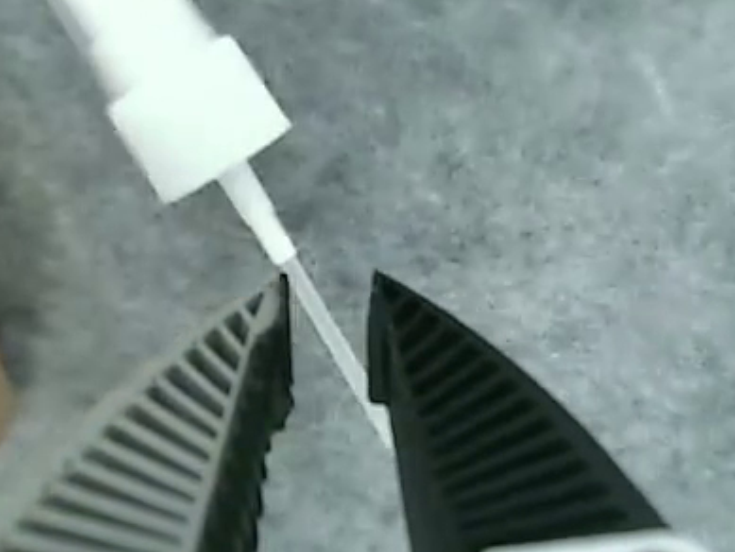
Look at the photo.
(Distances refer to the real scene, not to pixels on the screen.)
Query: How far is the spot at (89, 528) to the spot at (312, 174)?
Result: approx. 0.085 metres
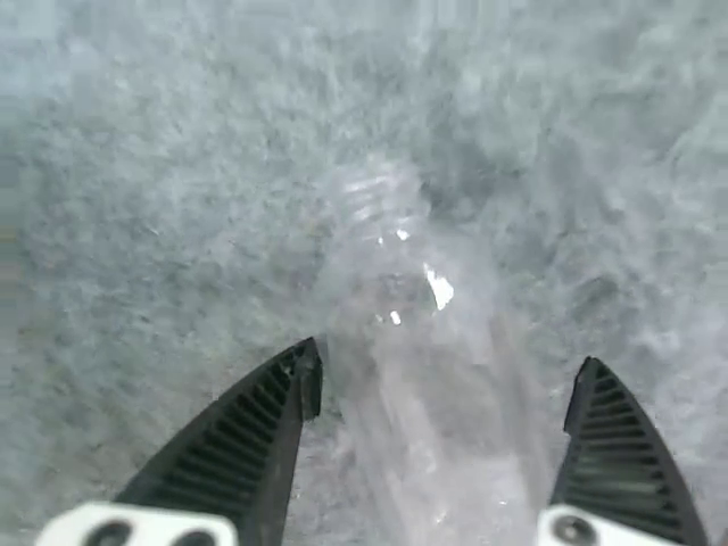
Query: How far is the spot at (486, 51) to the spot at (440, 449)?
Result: approx. 0.112 metres
